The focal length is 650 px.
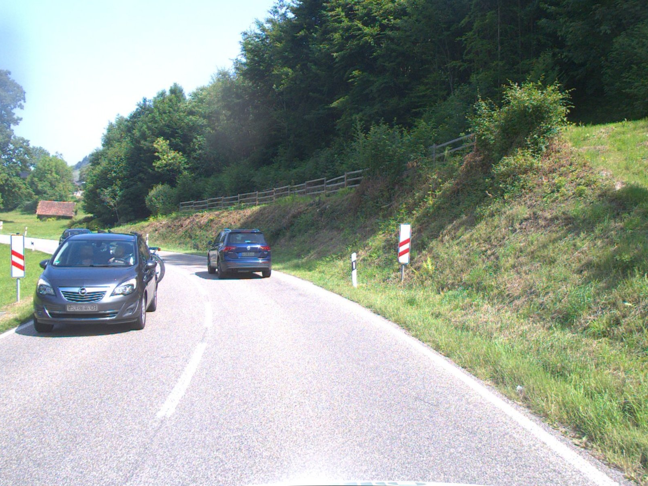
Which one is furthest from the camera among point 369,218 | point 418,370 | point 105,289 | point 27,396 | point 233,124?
point 233,124

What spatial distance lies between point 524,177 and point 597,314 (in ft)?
24.8

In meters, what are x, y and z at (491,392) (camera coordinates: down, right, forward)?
(1.43, 1.68, 6.50)

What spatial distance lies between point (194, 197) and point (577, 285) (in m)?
59.1

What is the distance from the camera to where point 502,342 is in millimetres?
8044

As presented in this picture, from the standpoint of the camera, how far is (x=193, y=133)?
230 feet

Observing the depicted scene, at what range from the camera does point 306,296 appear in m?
16.7

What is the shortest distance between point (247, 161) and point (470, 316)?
50211 millimetres

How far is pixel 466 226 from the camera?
16179mm

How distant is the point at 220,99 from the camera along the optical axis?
201 ft

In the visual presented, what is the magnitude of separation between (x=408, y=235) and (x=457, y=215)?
1906mm

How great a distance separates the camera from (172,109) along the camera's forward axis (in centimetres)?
7370

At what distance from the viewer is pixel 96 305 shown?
11.0 meters

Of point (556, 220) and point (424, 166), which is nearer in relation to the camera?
point (556, 220)

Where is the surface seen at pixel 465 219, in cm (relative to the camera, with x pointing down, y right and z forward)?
(-58, 365, 1674)

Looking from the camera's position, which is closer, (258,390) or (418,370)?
(258,390)

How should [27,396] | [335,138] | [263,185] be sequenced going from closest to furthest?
1. [27,396]
2. [335,138]
3. [263,185]

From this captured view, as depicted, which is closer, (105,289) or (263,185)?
(105,289)

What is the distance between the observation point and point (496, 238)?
43.2 ft

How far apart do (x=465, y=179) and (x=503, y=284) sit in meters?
9.44

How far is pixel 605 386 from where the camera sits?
5719mm

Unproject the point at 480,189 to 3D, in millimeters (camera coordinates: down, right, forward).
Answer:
(-1399, 4342, 17983)

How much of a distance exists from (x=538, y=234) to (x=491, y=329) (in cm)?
304
